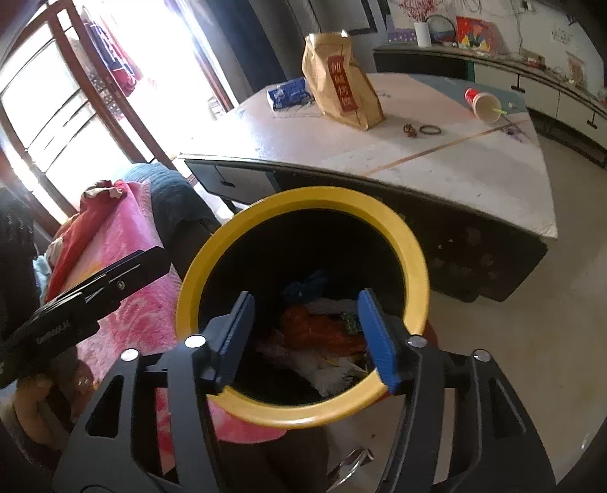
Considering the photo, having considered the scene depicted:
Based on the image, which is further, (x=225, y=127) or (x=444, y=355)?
(x=225, y=127)

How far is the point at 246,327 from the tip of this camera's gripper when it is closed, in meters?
0.04

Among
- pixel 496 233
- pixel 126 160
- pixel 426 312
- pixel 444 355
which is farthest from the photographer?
pixel 126 160

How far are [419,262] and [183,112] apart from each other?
9.356 feet

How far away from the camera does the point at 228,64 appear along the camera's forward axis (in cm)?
127.4

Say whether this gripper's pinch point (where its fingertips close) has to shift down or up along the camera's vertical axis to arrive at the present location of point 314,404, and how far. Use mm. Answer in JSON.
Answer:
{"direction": "down", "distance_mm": 90}

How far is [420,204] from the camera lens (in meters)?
0.36

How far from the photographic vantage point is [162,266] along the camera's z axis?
0.426 ft

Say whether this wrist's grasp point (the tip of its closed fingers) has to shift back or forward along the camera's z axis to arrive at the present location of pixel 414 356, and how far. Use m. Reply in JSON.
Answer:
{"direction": "back", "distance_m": 0.061}

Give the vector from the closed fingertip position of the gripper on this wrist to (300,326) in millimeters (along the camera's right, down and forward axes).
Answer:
(-5, 97, 223)

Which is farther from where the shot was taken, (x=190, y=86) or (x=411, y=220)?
(x=190, y=86)

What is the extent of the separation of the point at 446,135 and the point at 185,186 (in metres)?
0.79

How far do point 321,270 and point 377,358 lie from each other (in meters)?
0.31

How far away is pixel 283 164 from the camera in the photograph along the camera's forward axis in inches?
20.88

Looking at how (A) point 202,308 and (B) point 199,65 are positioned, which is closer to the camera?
(A) point 202,308

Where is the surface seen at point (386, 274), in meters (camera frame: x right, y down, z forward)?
(0.102, 0.040, 0.273)

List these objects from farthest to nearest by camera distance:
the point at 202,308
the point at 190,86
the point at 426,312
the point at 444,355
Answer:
the point at 190,86
the point at 202,308
the point at 426,312
the point at 444,355

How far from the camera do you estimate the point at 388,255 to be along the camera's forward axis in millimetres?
246

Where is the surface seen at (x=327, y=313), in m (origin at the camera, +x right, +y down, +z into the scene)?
(0.044, 0.130, 0.410)

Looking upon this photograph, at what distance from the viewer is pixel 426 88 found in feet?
1.88

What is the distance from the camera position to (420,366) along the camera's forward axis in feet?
0.20

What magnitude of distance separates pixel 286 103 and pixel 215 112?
2.28m

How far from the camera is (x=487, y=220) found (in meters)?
0.28

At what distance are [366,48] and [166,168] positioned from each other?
1887mm

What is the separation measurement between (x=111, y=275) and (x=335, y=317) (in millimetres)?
367

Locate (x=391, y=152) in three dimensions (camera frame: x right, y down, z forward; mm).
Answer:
(178, -179, 424)

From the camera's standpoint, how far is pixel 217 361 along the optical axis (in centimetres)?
6.8
